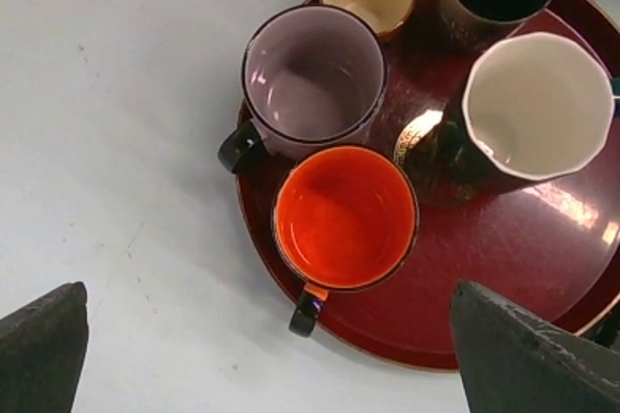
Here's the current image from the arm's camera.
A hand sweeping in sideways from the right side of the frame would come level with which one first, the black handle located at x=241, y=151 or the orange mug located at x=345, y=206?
the orange mug
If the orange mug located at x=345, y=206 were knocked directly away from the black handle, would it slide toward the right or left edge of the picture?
right
